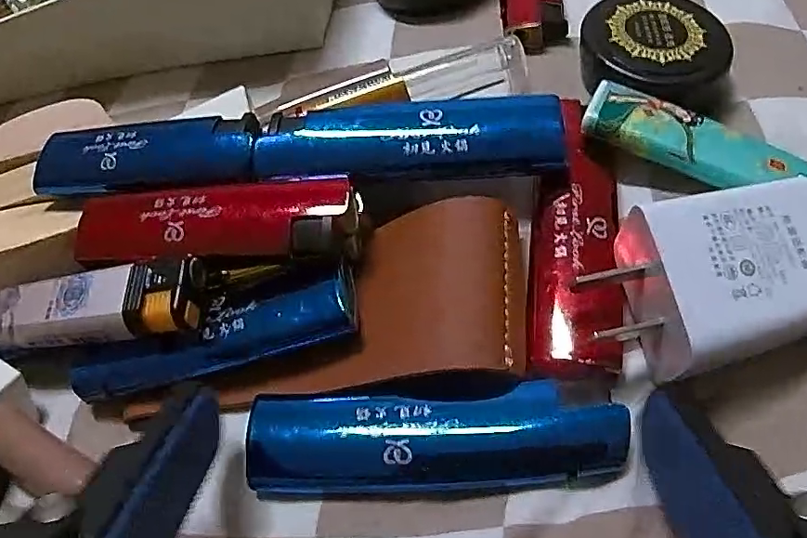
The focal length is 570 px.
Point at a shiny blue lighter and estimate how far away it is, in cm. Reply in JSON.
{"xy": [445, 434], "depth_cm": 10.7}
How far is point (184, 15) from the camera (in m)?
0.19
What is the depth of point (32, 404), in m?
0.13
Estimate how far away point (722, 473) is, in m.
0.08
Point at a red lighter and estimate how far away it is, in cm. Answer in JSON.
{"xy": [574, 228], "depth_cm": 13.5}
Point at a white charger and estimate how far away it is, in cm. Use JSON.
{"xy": [729, 274], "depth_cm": 10.5}
